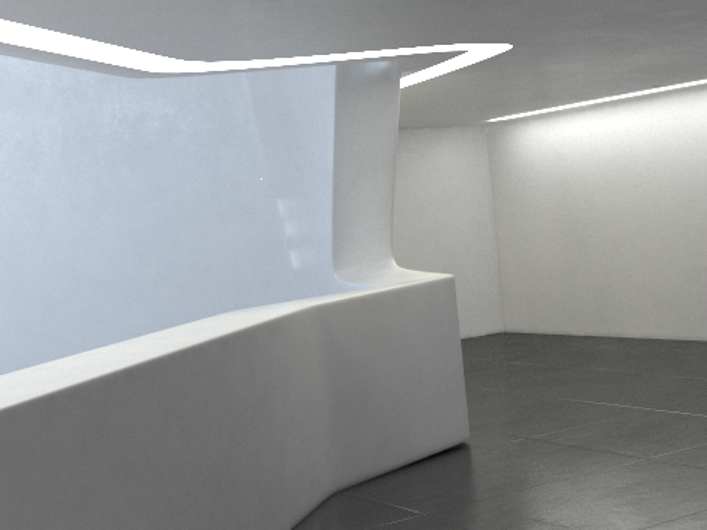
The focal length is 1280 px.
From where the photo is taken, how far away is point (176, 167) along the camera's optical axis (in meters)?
18.1

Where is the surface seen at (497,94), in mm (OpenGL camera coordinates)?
(1963, 2323, -17361)

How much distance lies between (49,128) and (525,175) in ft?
26.9

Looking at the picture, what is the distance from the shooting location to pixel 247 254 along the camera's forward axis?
1749cm

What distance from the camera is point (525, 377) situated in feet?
57.2

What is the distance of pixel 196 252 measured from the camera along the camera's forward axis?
59.1ft

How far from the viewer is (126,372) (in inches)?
302

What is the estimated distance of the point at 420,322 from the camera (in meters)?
12.6

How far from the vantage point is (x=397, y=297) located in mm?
12317

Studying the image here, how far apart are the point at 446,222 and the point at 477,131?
183 cm

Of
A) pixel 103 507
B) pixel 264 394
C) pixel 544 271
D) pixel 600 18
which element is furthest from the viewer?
pixel 544 271

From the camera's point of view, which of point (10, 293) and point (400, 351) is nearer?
point (400, 351)

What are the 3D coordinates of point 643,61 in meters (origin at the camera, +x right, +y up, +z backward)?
(3.32, 2.33, -14.42)

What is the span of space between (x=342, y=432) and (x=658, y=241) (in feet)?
32.1

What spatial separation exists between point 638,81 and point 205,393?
10.1 meters

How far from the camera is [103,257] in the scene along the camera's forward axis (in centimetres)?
1902

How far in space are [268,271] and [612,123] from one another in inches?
262

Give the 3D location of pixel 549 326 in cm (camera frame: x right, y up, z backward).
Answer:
(346, -109, -2251)

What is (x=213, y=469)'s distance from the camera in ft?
29.0

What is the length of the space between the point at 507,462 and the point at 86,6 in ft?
20.6

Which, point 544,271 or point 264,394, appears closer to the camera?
point 264,394

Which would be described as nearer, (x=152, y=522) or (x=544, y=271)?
(x=152, y=522)

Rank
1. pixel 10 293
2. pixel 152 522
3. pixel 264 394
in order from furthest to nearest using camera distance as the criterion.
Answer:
pixel 10 293, pixel 264 394, pixel 152 522
